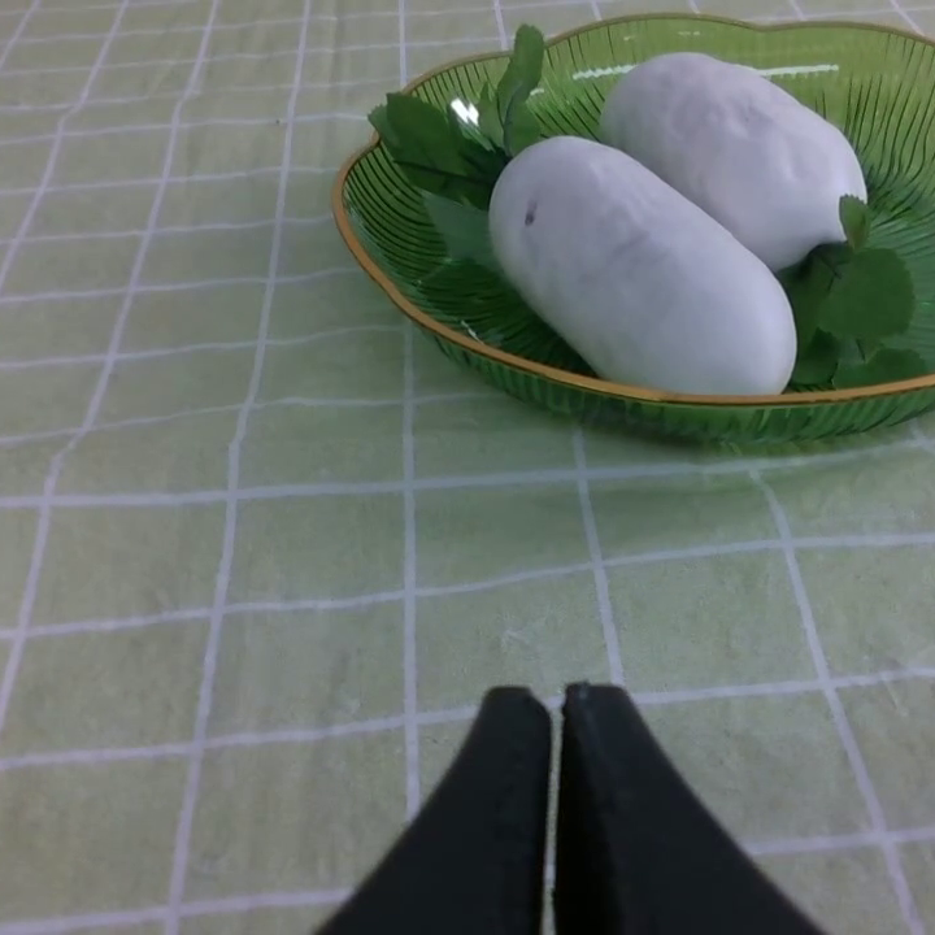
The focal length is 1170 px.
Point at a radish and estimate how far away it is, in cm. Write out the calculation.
Pixel: (636, 277)
Edge pixels: (579, 352), (703, 211)
Apparent size = √((703 − 579)² + (352 − 211)²) = 188 px
Physical size ≈ 5.3 cm
Depth = focal length × physical size / apparent size = 1170 × 5.3 / 188 = 33.0 cm
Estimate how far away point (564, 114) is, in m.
0.437
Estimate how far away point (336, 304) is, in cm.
39.4
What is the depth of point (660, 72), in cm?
40.5
